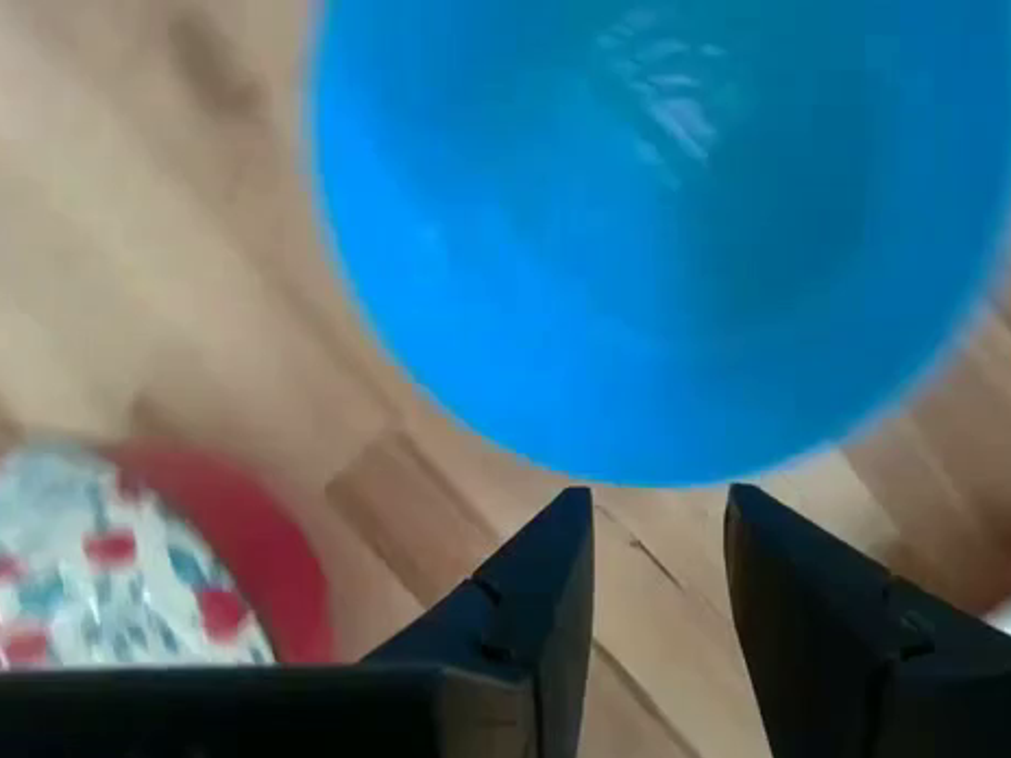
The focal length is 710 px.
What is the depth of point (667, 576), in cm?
19.1
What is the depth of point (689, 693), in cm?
20.1
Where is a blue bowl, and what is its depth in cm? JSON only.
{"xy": [670, 194], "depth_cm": 15.9}
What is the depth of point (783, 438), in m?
0.133
